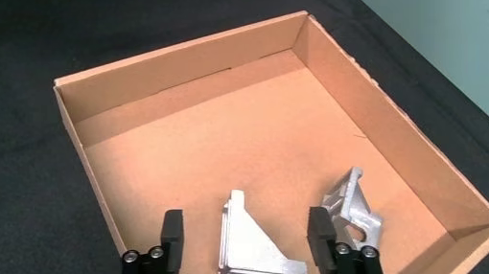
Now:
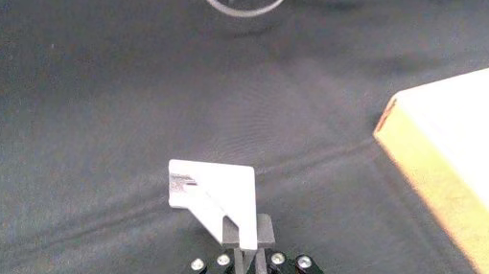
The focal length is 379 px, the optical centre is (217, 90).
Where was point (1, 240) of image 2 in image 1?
out of view
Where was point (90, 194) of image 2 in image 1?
out of view
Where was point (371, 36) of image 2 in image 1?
[102, 11]
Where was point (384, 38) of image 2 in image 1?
[117, 13]
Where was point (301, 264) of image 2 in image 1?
on the gripper
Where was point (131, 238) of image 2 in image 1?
out of view
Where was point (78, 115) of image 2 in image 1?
out of view
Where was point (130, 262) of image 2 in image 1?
out of view
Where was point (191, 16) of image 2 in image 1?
out of view
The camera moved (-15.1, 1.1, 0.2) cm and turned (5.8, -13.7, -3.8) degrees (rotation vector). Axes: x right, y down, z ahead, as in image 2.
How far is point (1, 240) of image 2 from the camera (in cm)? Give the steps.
Same point in image 1: out of view, so can't triangulate
Depth by eye ≈ 19.6 cm
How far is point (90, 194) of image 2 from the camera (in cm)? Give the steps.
Same point in image 1: out of view, so can't triangulate
Depth by eye ≈ 21.7 cm
